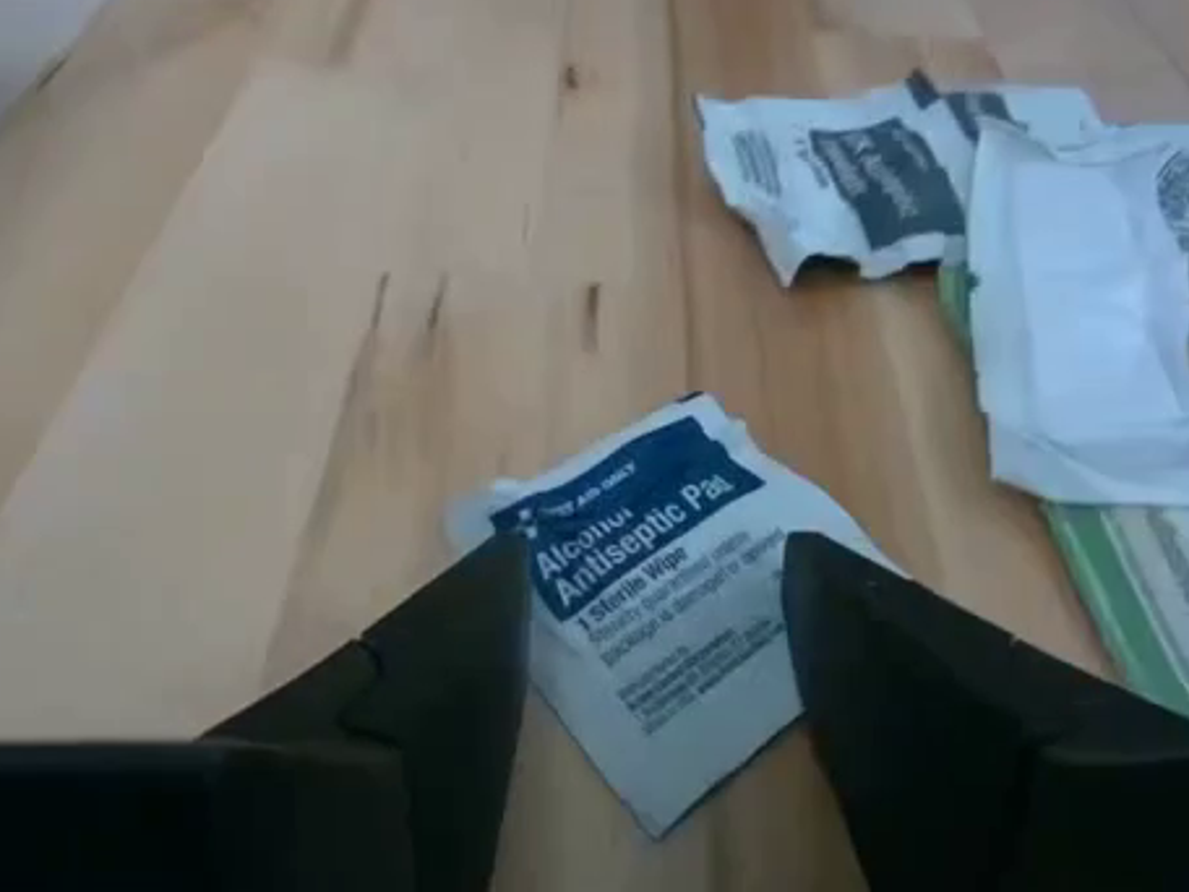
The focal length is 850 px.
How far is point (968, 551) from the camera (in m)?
0.12
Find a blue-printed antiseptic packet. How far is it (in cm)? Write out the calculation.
Pixel: (642, 593)
Opposite edges: (564, 462), (791, 721)
Apparent span = sqrt((791 - 564)^2 + (721 - 462)^2) = 344 px
Real span: about 4.7 cm
Distance = focal length * real span / apparent span = 850 * 4.7 / 344 = 11.6 cm
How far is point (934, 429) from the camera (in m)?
0.13
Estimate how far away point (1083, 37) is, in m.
0.21
